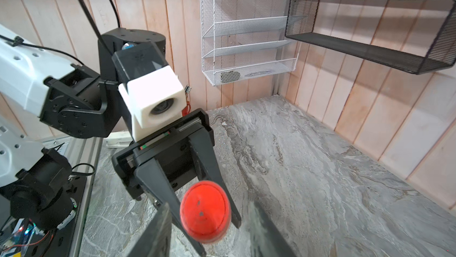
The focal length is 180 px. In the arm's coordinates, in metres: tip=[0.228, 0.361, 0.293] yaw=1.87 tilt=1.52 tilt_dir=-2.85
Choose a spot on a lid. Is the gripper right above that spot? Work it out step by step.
Lid: pixel (205, 210)
Spot straight below the gripper: below the picture
Gap right in the picture ≈ -0.006 m
Gap up in the picture ≈ 0.014 m
Picture right, in the arm's axes = (cos(yaw), sin(yaw)) = (cos(1.87), sin(1.87)) = (-0.295, 0.956)
Picture up, in the arm's axes = (-sin(yaw), cos(yaw)) = (-0.956, -0.295)
Move = gap right × picture right + gap up × picture up = -0.006 × (-0.295, 0.956) + 0.014 × (-0.956, -0.295) = (-0.012, -0.010) m
Goal = tip + move = (0.228, 0.361) + (-0.012, -0.010) = (0.216, 0.351) m
Length of the move = √((-0.012)² + (-0.010)²) = 0.016 m
Lined up (within 0.02 m)? 0.016 < 0.02, so yes
